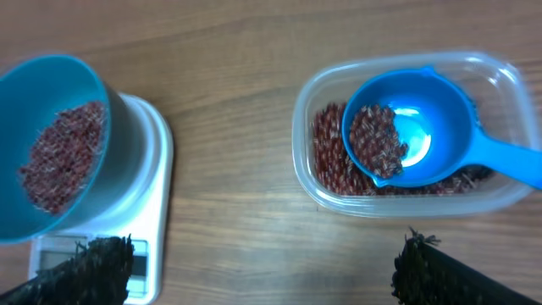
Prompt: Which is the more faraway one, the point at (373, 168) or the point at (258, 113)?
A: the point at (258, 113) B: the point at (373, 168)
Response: A

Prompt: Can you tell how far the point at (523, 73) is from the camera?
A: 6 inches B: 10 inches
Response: B

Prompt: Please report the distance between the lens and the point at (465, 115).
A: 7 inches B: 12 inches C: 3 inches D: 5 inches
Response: A

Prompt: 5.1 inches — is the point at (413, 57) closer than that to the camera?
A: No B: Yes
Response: A

